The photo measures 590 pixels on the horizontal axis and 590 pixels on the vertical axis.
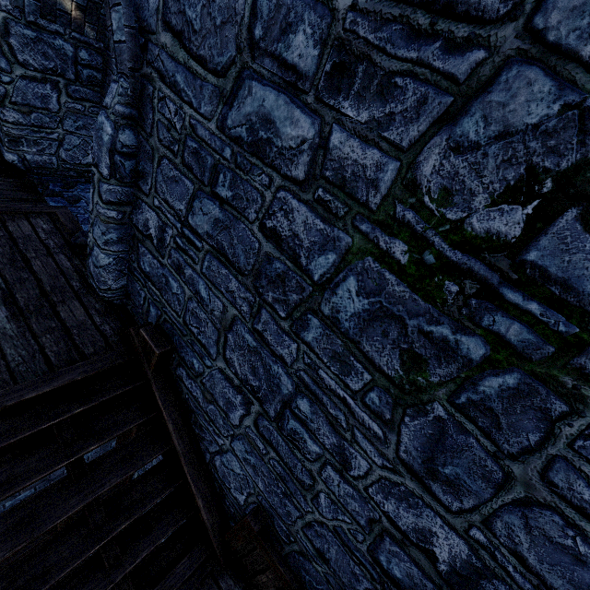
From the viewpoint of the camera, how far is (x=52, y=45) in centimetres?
424

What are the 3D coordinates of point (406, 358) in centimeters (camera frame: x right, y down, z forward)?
(64, 36, 169)

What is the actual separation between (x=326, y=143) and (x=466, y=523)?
233 centimetres

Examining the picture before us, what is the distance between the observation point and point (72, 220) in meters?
4.62

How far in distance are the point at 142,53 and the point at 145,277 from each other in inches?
81.9

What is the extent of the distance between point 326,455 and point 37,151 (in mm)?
6407

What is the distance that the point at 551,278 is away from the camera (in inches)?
48.3

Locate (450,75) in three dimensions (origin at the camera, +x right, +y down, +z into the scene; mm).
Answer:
(672, -951, 1275)

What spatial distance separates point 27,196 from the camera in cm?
473

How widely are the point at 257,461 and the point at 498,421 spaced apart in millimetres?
2179

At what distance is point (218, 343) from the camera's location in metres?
2.79

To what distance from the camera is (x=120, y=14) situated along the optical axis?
2.40 meters

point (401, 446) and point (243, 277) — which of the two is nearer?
point (401, 446)

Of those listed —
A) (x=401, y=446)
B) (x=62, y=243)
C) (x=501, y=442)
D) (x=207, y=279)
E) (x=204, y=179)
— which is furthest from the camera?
(x=62, y=243)

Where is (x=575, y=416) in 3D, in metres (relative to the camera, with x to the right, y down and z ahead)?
(1.22, 0.53, 1.28)

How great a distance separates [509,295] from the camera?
1328 mm

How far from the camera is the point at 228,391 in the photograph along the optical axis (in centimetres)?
288

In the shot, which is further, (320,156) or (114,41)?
(114,41)

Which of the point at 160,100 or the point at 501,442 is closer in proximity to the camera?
the point at 501,442

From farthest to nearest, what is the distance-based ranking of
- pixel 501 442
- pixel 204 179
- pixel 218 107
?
pixel 204 179 → pixel 218 107 → pixel 501 442

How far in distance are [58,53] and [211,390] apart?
538 cm

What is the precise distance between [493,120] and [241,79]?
5.08 ft

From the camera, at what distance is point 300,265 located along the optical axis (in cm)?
200
